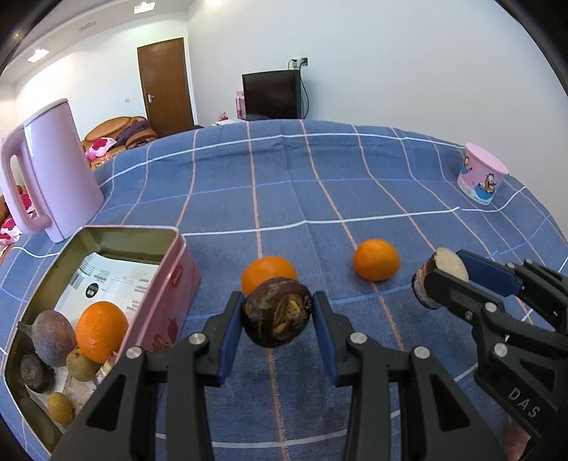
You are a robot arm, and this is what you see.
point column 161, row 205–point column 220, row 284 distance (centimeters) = 16.8
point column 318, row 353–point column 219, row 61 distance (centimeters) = 319.4
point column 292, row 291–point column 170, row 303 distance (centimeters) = 8.2
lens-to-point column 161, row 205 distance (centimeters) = 26.2
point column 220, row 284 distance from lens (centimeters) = 16.8
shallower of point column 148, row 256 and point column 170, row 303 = point column 170, row 303
